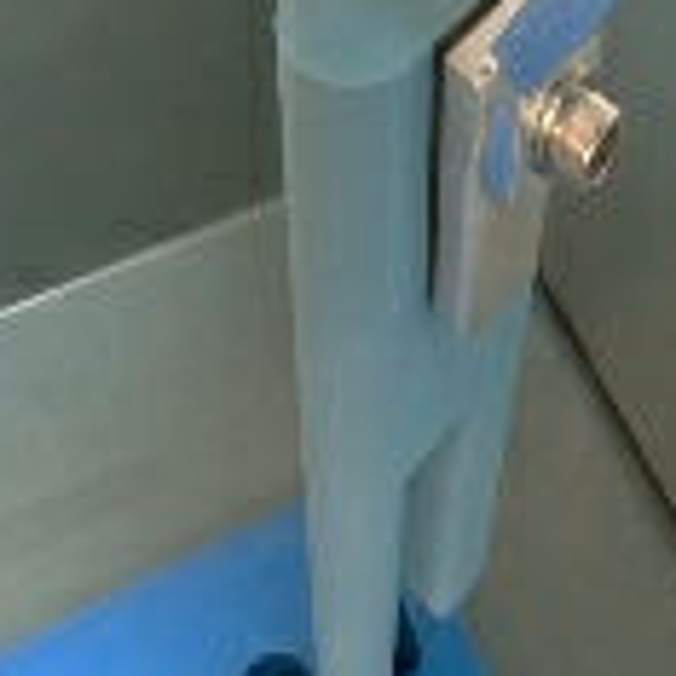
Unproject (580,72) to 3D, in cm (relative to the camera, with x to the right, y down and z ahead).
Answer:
(3.1, -2.6, 11.6)

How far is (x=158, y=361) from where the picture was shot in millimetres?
376

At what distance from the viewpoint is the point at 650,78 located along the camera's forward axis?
0.371 meters

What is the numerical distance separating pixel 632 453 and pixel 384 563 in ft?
0.686

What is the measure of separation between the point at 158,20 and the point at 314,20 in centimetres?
25.4

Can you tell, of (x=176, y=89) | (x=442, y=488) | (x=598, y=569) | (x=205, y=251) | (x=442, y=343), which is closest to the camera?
(x=442, y=343)

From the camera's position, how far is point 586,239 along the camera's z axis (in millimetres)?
384

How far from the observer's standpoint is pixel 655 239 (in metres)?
0.360

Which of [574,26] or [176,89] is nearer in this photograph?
[574,26]

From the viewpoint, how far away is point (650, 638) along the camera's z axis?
32.4 cm

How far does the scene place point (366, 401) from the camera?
15.2 centimetres

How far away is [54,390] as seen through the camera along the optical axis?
1.209ft

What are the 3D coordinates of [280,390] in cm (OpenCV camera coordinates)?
(-2.3, 1.6, 37.1)

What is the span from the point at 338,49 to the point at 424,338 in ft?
0.147

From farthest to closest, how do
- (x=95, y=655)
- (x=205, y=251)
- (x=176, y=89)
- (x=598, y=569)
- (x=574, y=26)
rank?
1. (x=205, y=251)
2. (x=176, y=89)
3. (x=598, y=569)
4. (x=95, y=655)
5. (x=574, y=26)

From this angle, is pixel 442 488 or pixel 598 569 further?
pixel 598 569

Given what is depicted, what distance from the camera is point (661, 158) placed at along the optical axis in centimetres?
36.3

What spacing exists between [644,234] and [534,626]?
0.425 ft

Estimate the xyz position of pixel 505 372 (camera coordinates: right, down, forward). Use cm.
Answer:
(3.4, 0.5, 18.2)

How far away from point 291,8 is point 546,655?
244mm

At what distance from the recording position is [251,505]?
34.6 centimetres

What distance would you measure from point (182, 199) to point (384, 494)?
253mm

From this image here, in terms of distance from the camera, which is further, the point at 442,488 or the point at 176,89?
the point at 176,89
